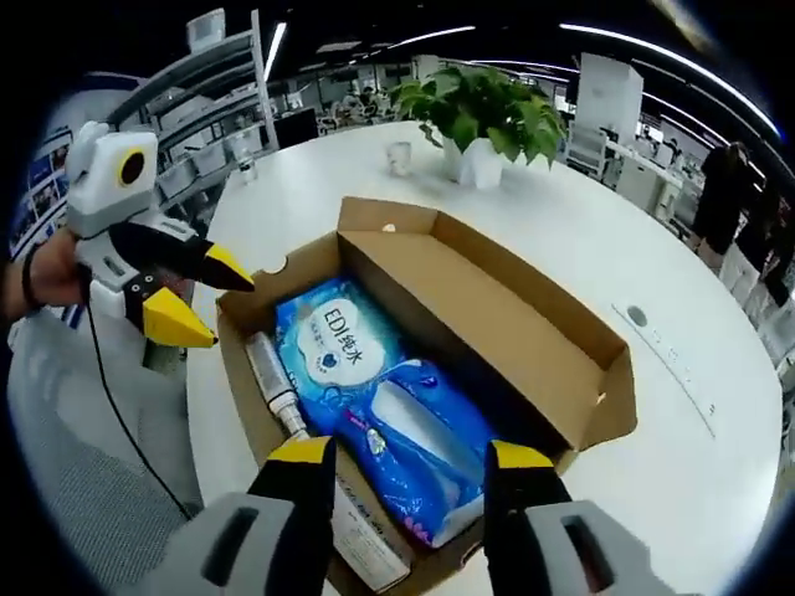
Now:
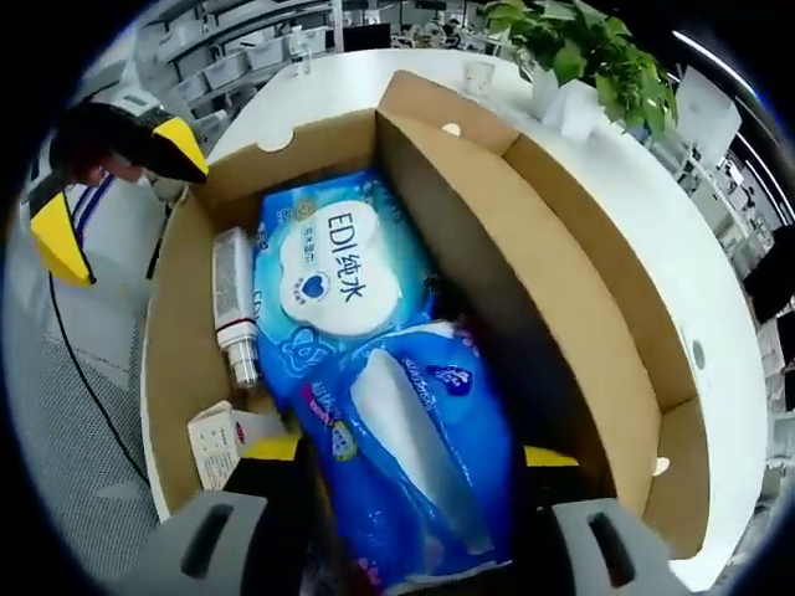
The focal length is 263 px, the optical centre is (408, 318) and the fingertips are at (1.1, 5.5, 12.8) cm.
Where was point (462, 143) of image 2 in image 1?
[399, 236]
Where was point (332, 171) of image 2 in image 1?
[316, 281]
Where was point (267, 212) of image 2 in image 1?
[280, 318]
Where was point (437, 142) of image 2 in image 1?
[382, 246]
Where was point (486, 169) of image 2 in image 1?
[419, 252]
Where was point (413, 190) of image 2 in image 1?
[375, 284]
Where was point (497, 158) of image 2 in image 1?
[425, 237]
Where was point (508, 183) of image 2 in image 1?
[435, 255]
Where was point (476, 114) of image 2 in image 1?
[404, 211]
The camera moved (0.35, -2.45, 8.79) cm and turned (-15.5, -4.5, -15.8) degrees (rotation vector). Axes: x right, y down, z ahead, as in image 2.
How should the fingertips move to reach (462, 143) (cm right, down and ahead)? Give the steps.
In image 1: (399, 236)
Lens distortion: too large to triangulate
Depth ≈ 17.8 cm
Right of the camera ≈ 4.4 cm
Down from the camera ≈ -14.4 cm
From the fingertips = (right, down, depth) − fingertips = (4.4, -14.4, 17.8) − (1.1, 5.5, 12.8) = (3.3, -19.9, 5.0) cm
Is that point where the fingertips would close? no
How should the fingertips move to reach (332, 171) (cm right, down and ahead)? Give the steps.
In image 1: (316, 281)
Lens distortion: too large to triangulate
Depth ≈ 17.7 cm
Right of the camera ≈ -6.0 cm
Down from the camera ≈ -11.5 cm
From the fingertips = (right, down, depth) − fingertips = (-6.0, -11.5, 17.7) − (1.1, 5.5, 12.8) = (-7.1, -17.0, 4.9) cm
Is that point where the fingertips would close? no
